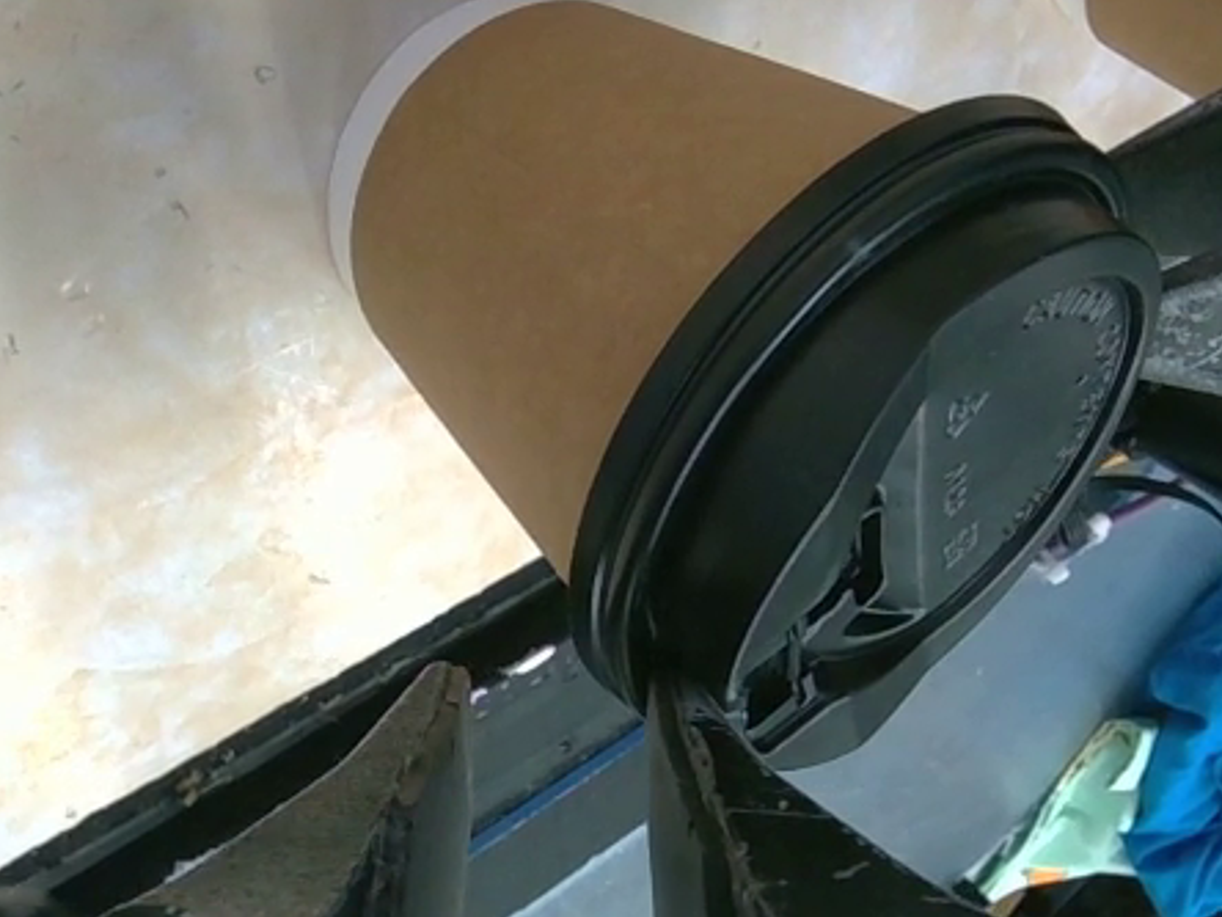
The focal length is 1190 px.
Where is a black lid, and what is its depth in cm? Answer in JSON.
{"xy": [871, 419], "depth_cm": 12.0}
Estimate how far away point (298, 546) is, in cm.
22.9
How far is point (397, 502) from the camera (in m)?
0.239
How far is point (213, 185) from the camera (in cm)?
17.2
